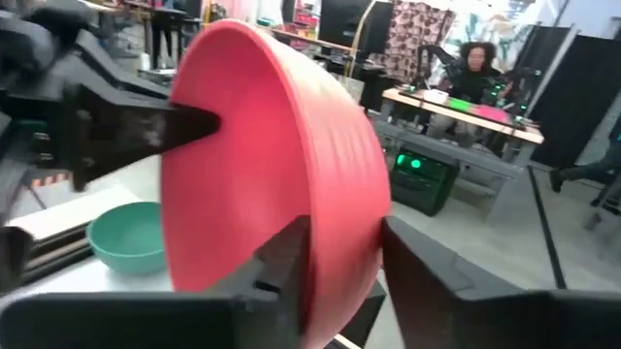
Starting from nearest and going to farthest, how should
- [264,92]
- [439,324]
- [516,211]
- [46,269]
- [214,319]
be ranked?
1. [214,319]
2. [439,324]
3. [264,92]
4. [46,269]
5. [516,211]

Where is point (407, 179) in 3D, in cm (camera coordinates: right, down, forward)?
(71.9, 2.9, 237.1)

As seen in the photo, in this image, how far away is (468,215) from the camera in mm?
2404

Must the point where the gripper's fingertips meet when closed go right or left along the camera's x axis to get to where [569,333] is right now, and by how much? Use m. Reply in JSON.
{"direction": "right", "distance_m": 0.019}

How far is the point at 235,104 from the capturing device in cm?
19.2

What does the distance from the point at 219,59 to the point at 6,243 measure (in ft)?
0.410

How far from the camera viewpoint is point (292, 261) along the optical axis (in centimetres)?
7.1

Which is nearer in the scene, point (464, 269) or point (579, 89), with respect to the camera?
point (464, 269)

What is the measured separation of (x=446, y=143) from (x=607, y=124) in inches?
75.72

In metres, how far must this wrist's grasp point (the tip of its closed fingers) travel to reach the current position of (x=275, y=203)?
0.090

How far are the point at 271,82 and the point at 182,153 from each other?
0.276ft

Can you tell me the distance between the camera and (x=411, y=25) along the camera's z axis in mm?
2884

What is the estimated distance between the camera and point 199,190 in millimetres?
208

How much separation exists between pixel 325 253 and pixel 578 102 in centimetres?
393.7

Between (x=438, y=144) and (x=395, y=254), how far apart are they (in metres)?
2.386

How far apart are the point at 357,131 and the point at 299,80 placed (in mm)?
28

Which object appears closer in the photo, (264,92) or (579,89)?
(264,92)

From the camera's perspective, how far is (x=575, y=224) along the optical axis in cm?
257.6

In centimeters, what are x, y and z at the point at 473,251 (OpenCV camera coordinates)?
(102.9, 48.2, 197.3)

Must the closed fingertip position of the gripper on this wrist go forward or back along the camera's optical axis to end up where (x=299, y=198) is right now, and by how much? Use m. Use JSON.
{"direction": "forward", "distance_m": 0.068}

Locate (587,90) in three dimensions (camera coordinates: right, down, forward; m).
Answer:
(2.610, -0.811, 2.926)

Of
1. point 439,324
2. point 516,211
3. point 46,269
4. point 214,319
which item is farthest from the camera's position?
point 516,211

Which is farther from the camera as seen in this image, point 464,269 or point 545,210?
point 545,210

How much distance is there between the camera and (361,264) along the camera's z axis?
0.097 m

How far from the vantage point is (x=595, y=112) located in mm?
2937

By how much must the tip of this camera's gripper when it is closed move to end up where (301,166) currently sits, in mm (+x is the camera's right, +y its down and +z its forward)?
(-17, -24, 66)

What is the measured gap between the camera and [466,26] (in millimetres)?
3146
